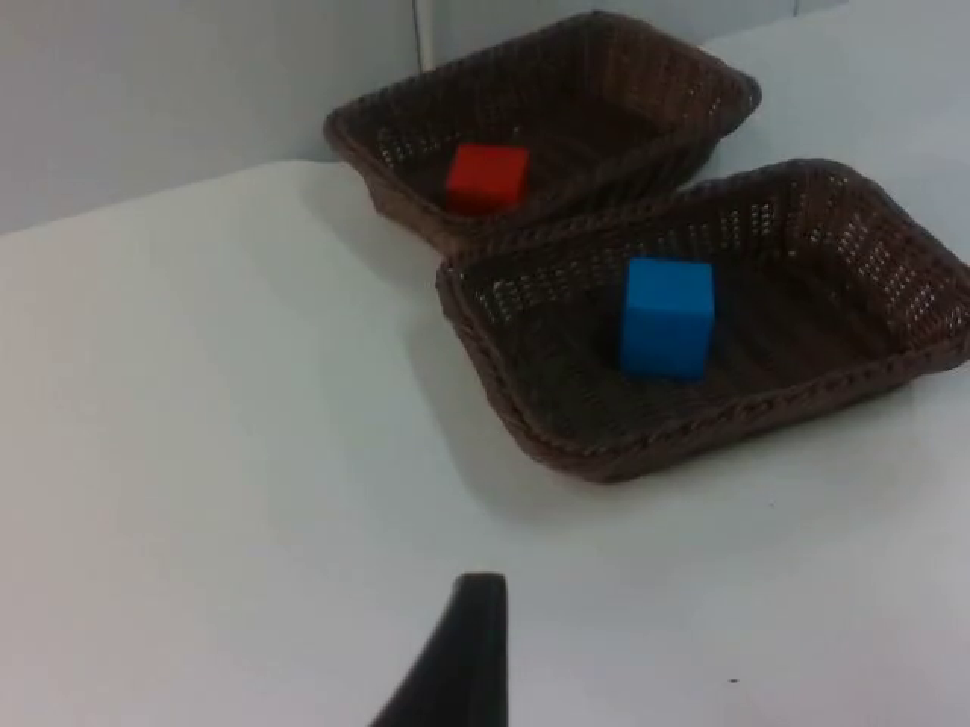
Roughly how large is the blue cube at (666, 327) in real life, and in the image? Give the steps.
Physical size ≈ 7.0 cm
Edge pixels: (663, 377), (672, 260)
Apparent size = sqrt((672 - 663)^2 + (377 - 260)^2) = 117 px
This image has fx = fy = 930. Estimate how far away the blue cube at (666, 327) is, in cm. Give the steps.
Distance from the camera = focal length * physical size / apparent size = 930 * 7.0 / 117 = 55.6 cm
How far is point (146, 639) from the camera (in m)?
0.465
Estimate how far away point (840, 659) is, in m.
0.444
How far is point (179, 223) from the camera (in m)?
0.716
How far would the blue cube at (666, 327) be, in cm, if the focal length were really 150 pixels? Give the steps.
Distance from the camera = focal length * physical size / apparent size = 150 * 7.0 / 117 = 9.0 cm
